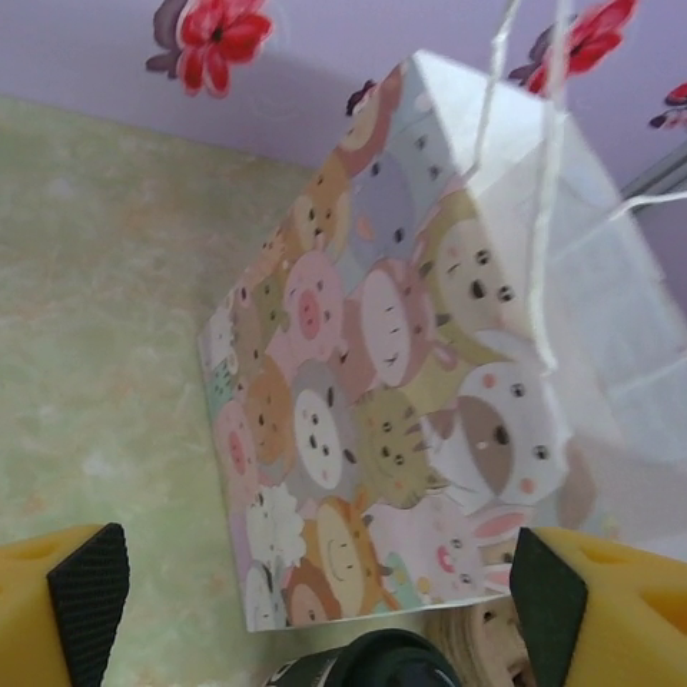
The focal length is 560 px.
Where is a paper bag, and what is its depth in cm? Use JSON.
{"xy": [392, 430], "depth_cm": 23.6}
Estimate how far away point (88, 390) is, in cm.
37.7
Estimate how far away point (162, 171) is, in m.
0.49
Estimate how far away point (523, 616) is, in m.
0.09
